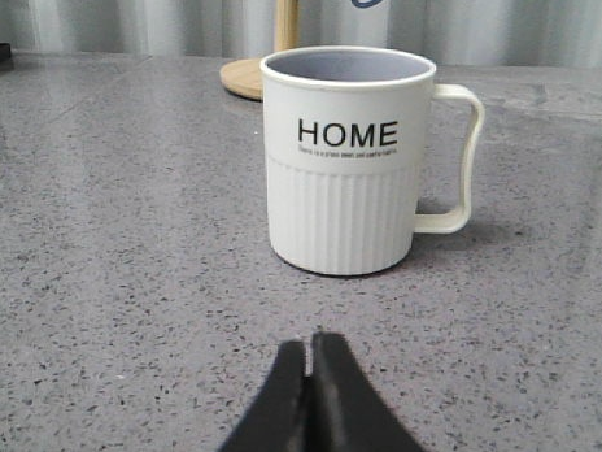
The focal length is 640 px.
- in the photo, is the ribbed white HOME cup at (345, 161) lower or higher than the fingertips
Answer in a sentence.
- The ribbed white HOME cup at (345, 161) is higher in the photo.
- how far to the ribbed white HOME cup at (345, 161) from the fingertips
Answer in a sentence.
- From the end effector fingertips to the ribbed white HOME cup at (345, 161) it is 7.0 in.
